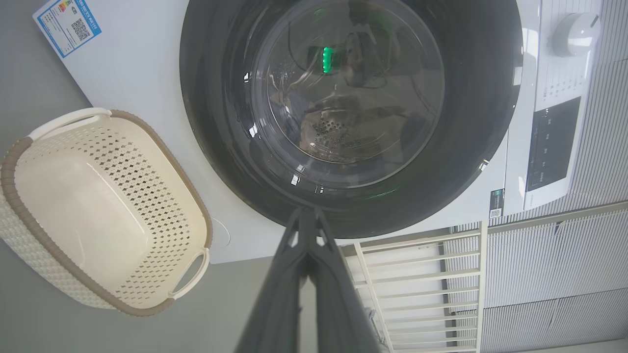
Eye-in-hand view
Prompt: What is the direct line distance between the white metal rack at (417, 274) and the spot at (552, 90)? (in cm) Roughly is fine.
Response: 174 cm

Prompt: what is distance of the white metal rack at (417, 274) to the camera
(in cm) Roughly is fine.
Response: 183 cm

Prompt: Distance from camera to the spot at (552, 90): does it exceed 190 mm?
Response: yes

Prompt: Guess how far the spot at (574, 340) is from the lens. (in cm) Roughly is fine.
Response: 189 cm

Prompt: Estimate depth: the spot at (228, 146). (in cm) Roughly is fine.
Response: 39 cm

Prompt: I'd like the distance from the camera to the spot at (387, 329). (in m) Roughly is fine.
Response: 2.16 m

